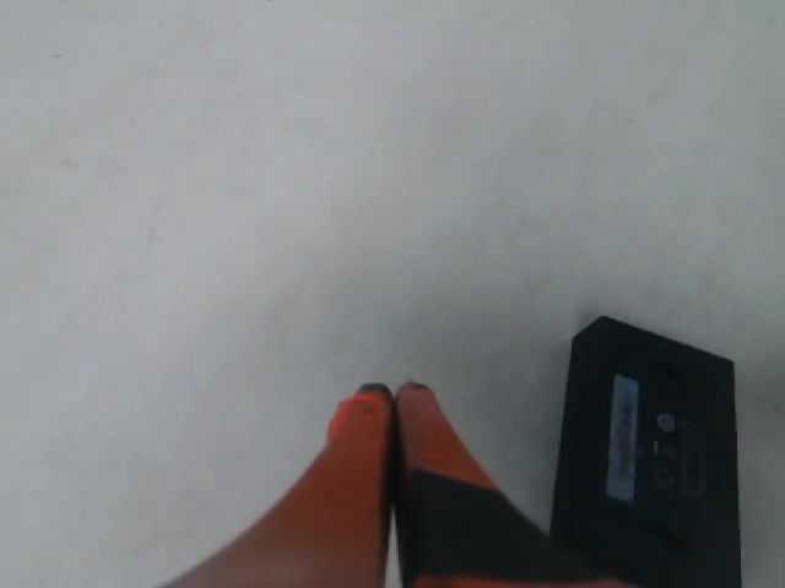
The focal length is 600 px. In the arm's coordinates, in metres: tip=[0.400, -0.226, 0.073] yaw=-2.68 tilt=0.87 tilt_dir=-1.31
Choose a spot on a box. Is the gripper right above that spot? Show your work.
Box: at (650, 455)
Going straight down, the gripper lands at: (334, 488)
Offset right in the picture: about 0.094 m
Offset up in the picture: about 0.010 m
Picture right, in the arm's axes = (cos(yaw), sin(yaw)) = (cos(-2.68), sin(-2.68)) = (-0.895, -0.445)
Picture up, in the arm's axes = (-sin(yaw), cos(yaw)) = (0.445, -0.895)
Move = offset right * picture right + offset up * picture up = 0.094 * (-0.895, -0.445) + 0.010 * (0.445, -0.895) = (-0.080, -0.051) m
Target = tip + move = (0.400, -0.226) + (-0.080, -0.051) = (0.320, -0.277) m
Distance to move = sqrt((-0.080)^2 + (-0.051)^2) = 0.095 m
Lined up (within 0.02 m)? 0.095 >= 0.02, so no
